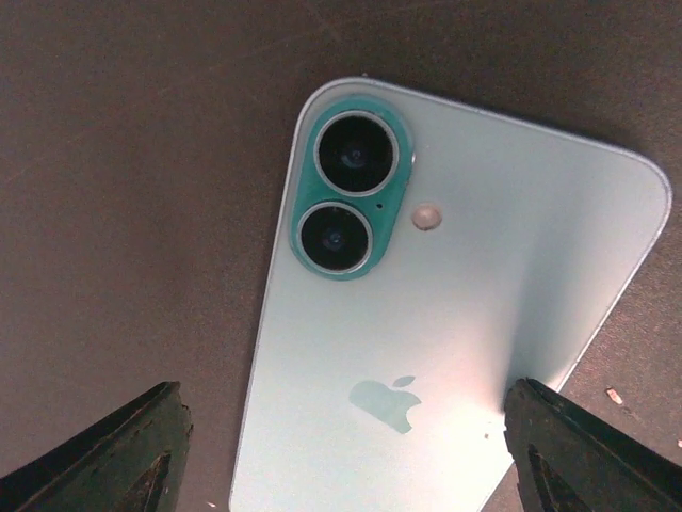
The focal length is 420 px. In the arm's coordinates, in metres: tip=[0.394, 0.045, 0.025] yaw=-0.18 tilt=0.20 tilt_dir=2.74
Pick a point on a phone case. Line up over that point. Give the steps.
Phone case: pixel (385, 370)
Going straight down, the gripper lands at: (354, 379)
Offset right in the image: about 0.008 m
Offset up in the image: about 0.003 m
Image right, in the arm's axes = (cos(yaw), sin(yaw)) = (cos(-0.18), sin(-0.18)) = (0.984, -0.179)
Image up, in the arm's axes = (-sin(yaw), cos(yaw)) = (0.179, 0.984)
Move = offset right * image right + offset up * image up = 0.008 * (0.984, -0.179) + 0.003 * (0.179, 0.984) = (0.008, 0.002) m
New position = tip + move = (0.394, 0.045) + (0.008, 0.002) = (0.402, 0.047) m
Distance to move = sqrt(0.008^2 + 0.002^2) = 0.008 m
Lined up before moving (within 0.02 m)? 0.008 < 0.02, so yes
